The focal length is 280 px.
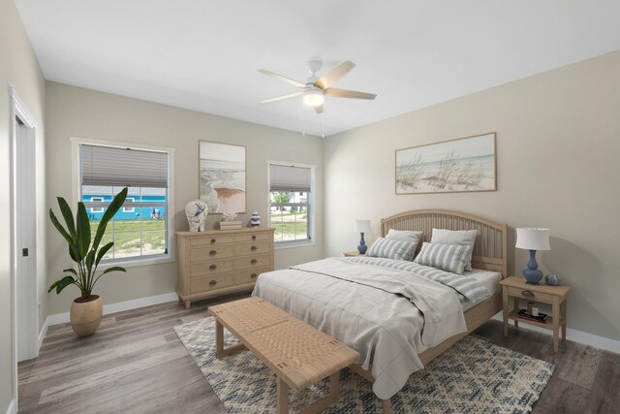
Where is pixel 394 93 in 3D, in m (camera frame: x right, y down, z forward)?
(1.06, -1.42, 3.54)

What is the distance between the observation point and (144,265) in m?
3.75

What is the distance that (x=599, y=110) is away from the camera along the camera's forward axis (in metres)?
2.68

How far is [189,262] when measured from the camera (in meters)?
3.66

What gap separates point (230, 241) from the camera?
157 inches

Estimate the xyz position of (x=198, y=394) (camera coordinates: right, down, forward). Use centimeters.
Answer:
(-81, 136, 206)

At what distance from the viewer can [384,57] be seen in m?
2.68

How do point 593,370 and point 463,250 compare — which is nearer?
point 593,370

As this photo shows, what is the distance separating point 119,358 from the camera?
2.53 m

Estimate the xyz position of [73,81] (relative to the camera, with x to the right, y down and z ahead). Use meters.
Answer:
(-2.68, -1.41, 3.20)

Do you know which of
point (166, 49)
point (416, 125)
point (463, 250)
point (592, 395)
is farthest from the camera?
point (416, 125)

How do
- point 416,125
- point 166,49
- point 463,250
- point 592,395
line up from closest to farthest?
point 592,395 < point 166,49 < point 463,250 < point 416,125

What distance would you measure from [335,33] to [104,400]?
3.26 meters

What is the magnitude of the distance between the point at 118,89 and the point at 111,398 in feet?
10.6

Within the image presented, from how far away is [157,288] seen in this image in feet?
12.6

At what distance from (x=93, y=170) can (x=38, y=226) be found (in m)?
0.99

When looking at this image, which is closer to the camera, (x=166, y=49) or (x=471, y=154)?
(x=166, y=49)

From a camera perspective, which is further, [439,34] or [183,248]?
[183,248]

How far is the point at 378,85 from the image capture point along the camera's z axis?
3299 millimetres

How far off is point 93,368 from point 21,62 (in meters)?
2.51

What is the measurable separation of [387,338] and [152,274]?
330cm

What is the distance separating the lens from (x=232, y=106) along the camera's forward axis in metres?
3.96

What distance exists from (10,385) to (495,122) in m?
4.89
